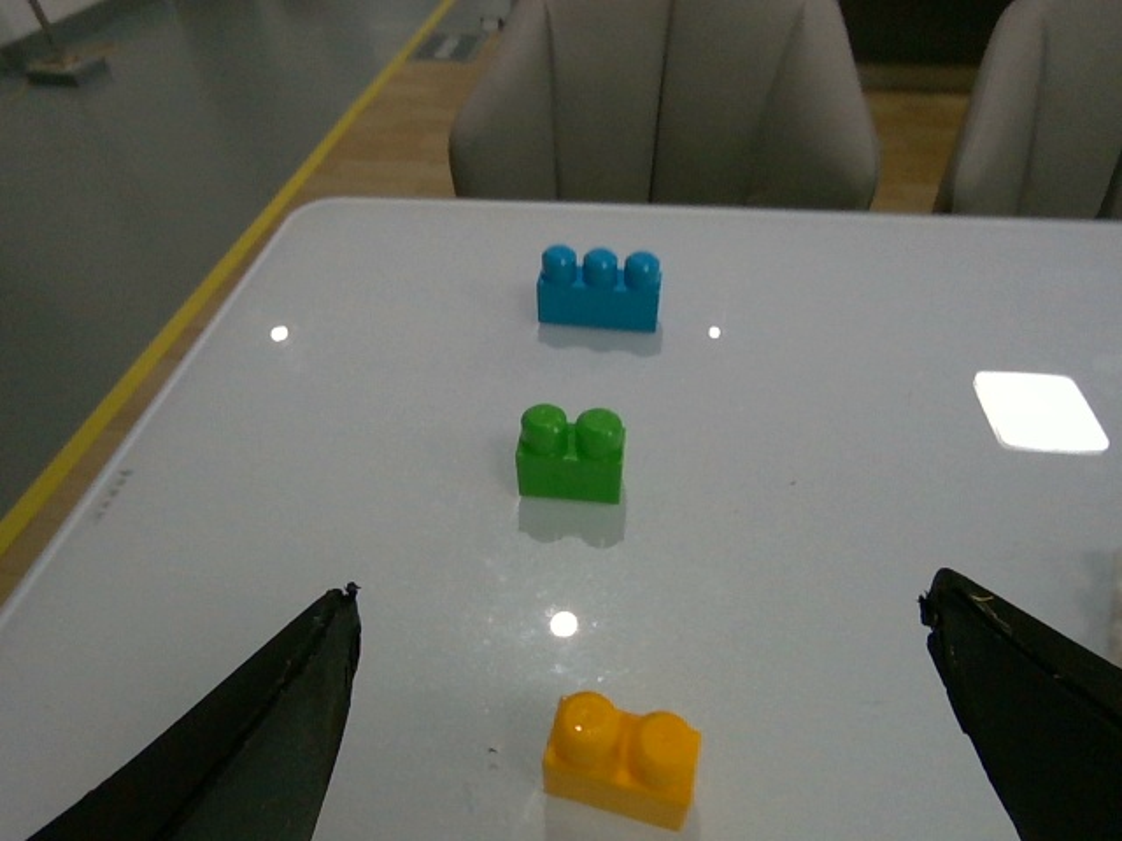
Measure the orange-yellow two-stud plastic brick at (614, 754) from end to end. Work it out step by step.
Physical size: about 6.0 cm
Edges: (551, 736), (692, 777)
Apparent size = sqrt((692 - 551)^2 + (777 - 736)^2) = 147 px
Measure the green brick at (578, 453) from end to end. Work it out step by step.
Physical size: about 6.4 cm
Edges: (518, 448), (623, 457)
Apparent size = sqrt((623 - 518)^2 + (457 - 448)^2) = 105 px
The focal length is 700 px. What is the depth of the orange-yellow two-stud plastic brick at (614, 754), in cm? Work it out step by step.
Distance from the camera = focal length * physical size / apparent size = 700 * 6.0 / 147 = 28.6 cm
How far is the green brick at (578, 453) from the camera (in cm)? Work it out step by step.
Distance from the camera = focal length * physical size / apparent size = 700 * 6.4 / 105 = 42.7 cm
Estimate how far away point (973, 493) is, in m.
0.454
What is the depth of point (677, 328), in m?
0.578
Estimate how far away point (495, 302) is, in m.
0.609
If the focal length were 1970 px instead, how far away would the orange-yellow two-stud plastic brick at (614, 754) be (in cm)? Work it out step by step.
Distance from the camera = focal length * physical size / apparent size = 1970 * 6.0 / 147 = 80.4 cm
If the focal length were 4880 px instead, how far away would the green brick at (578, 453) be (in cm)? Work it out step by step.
Distance from the camera = focal length * physical size / apparent size = 4880 * 6.4 / 105 = 297.4 cm
